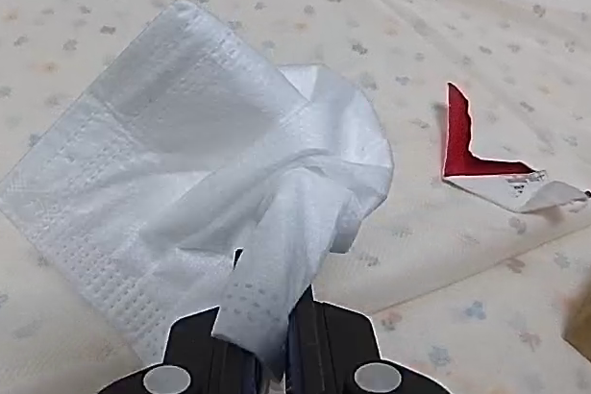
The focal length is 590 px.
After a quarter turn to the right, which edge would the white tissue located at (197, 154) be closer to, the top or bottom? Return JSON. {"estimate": "top"}
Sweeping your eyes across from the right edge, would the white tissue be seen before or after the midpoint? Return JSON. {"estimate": "after"}
